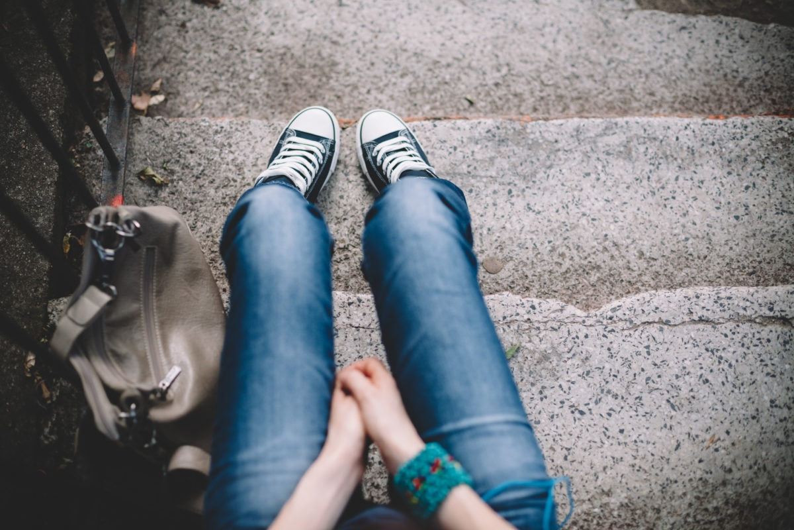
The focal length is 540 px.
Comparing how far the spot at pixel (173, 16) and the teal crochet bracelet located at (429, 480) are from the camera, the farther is the spot at pixel (173, 16).
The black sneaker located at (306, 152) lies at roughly 38.8 in from the camera.
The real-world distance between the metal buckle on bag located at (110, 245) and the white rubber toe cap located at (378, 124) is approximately 22.2 in.
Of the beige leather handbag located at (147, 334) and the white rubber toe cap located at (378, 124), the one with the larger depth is the white rubber toe cap.
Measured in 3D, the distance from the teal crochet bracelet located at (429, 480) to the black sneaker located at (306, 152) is 24.6 in.
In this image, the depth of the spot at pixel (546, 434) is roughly 33.9 in.
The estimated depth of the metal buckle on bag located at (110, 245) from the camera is 24.7 in.
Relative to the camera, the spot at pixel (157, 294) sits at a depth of 26.5 in.
